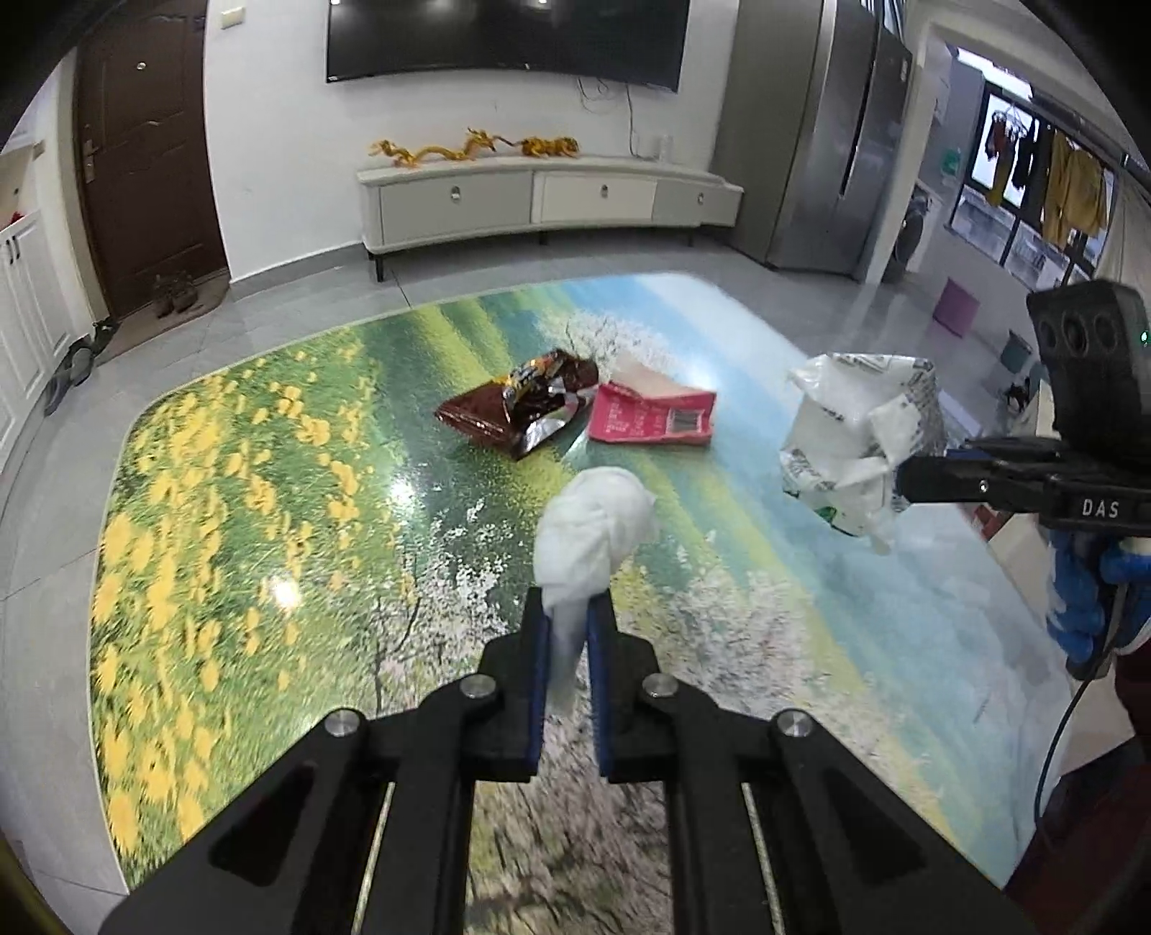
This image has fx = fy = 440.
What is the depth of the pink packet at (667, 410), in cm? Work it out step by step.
Actual size ≈ 7.0 cm
Opposite edges: (596, 393), (712, 421)
Size in pixels = √((712 − 596)² + (421 − 393)²) = 119 px
Depth = focal length × actual size ÷ size in pixels = 440 × 7.0 ÷ 119 = 25.9 cm
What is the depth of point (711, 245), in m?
2.10
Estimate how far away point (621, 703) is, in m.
0.08
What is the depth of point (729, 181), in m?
1.91
